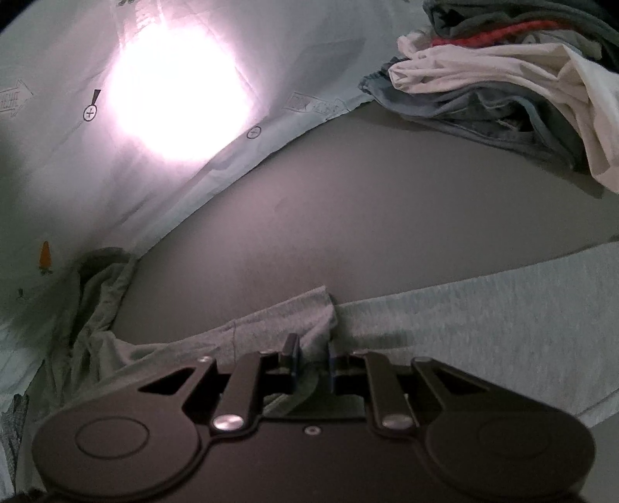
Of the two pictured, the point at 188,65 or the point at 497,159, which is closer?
the point at 497,159

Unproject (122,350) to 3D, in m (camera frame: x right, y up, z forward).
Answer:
(-0.213, -0.092, 0.255)

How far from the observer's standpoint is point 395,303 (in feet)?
0.597

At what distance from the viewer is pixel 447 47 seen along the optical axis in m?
0.217

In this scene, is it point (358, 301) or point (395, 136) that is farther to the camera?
point (395, 136)

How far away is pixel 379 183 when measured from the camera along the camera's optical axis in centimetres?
28.2

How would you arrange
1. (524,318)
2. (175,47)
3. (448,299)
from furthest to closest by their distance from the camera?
(175,47) > (448,299) > (524,318)

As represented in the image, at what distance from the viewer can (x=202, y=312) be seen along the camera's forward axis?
0.873 ft

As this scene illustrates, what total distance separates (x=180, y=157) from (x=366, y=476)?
47.0cm

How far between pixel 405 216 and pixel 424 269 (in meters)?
0.061

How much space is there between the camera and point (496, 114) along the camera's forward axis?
216mm

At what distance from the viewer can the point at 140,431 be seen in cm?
4.6

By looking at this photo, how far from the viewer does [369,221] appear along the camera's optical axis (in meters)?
0.249

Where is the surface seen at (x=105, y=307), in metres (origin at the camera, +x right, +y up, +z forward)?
(-0.317, -0.061, 0.345)

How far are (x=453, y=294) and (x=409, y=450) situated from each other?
140 millimetres

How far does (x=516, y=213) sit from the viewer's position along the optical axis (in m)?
0.181

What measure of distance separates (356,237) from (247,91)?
12.74 inches

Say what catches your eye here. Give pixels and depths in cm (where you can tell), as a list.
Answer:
- grey garment (310, 321)
- dark grey table (368, 201): 26.9 cm
- white printed sheet (97, 174): 32.9 cm
